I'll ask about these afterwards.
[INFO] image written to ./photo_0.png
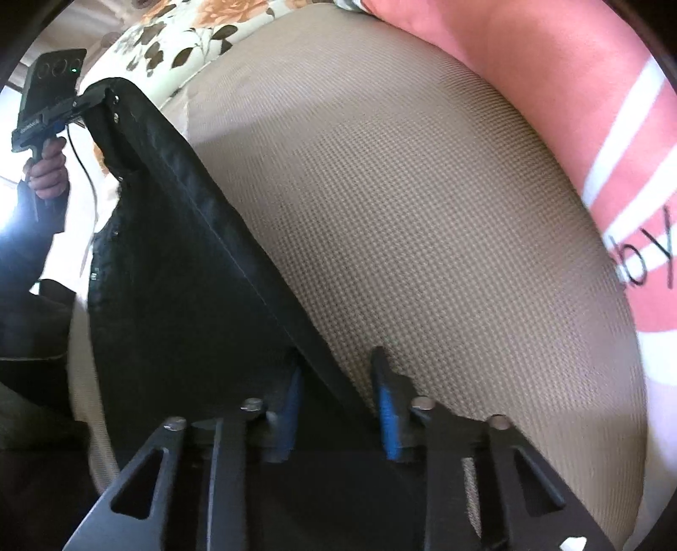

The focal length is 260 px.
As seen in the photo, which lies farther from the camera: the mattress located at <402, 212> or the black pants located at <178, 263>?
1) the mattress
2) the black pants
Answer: 2
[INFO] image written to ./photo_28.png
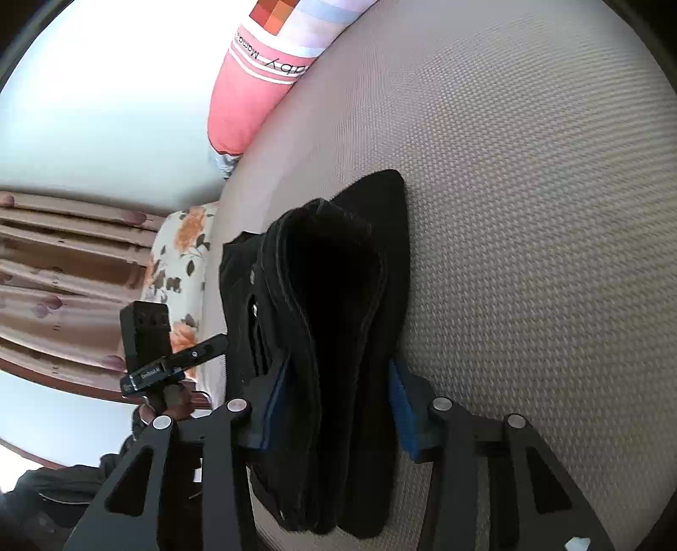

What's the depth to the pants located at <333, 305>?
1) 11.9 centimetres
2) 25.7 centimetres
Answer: 1
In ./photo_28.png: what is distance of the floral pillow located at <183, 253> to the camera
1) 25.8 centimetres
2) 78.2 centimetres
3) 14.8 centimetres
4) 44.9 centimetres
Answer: 2
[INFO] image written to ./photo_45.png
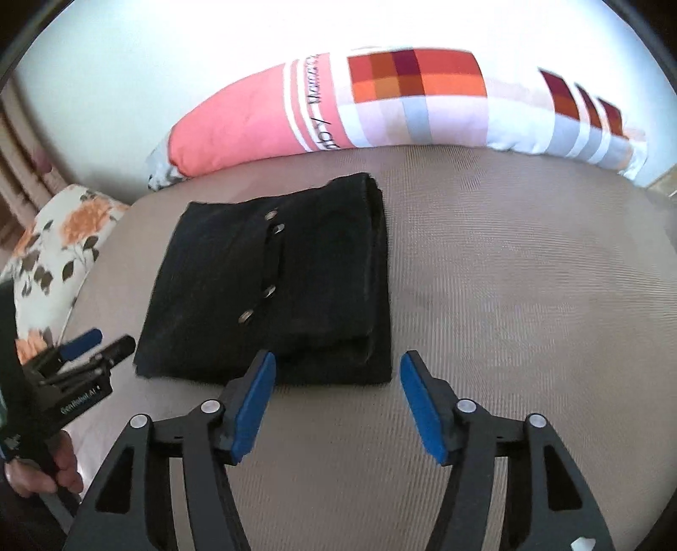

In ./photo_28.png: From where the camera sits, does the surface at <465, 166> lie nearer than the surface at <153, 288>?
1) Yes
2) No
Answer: 1
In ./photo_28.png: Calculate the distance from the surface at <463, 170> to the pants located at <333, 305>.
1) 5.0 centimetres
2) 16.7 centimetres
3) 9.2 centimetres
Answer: 3
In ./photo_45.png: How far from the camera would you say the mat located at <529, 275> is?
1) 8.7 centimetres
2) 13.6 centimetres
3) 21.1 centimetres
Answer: 3
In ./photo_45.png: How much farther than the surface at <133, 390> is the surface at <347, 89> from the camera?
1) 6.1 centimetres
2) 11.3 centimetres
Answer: 1
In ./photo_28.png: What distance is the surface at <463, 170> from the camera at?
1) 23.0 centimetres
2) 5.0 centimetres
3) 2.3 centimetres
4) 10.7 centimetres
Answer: 4
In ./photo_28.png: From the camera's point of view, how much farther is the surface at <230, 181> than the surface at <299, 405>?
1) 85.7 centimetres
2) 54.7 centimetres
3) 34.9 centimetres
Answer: 2
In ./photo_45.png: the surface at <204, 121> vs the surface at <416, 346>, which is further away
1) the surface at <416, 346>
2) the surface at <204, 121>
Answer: 2
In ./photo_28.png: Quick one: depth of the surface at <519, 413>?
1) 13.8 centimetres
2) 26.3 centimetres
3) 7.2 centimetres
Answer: 3
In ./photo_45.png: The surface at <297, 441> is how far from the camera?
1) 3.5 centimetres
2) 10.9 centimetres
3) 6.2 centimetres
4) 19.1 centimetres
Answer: 4
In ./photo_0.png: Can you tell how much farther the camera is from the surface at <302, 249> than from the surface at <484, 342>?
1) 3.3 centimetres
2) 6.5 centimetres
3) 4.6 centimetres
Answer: 1
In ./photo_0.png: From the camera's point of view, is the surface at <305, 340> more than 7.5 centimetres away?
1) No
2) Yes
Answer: 2
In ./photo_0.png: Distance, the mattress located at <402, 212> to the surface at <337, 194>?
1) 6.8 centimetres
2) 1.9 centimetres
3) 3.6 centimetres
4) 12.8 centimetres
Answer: 3
